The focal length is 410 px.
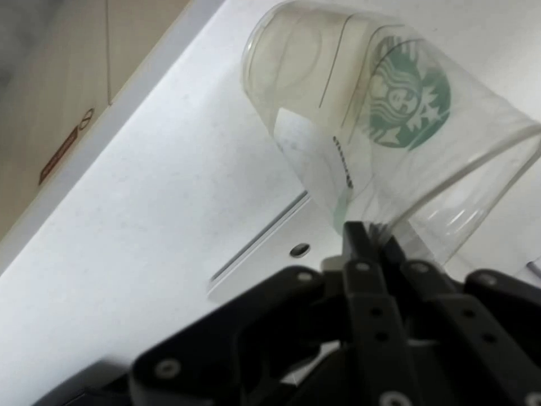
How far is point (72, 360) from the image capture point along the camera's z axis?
43.2 centimetres

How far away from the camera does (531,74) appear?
1.166 ft

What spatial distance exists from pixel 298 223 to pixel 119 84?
20.7 cm

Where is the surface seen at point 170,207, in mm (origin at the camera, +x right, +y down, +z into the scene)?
(-81, 4, 341)

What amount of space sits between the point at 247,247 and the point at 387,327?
31.0 cm

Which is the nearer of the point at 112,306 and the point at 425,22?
the point at 425,22

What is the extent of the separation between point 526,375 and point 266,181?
0.945ft

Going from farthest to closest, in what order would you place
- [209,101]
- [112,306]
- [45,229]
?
[112,306]
[45,229]
[209,101]

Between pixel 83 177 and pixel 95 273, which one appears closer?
pixel 83 177

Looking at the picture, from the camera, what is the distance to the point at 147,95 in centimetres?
27.8

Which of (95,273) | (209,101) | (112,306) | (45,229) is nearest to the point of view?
(209,101)

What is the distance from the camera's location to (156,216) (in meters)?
0.343

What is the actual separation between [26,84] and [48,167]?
52.8 cm

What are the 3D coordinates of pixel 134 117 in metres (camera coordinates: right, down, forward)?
(-0.091, -0.057, 0.284)

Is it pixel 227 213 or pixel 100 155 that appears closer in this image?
pixel 100 155

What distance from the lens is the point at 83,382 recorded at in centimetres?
46.2

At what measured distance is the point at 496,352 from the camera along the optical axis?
0.081 m

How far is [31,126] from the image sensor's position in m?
0.605

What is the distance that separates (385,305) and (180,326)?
1.276 feet

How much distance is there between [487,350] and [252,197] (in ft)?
0.937

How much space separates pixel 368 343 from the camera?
85mm

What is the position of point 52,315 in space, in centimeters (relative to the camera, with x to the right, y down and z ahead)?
(-19.4, 10.1, 38.2)

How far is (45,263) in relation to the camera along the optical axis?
0.340m
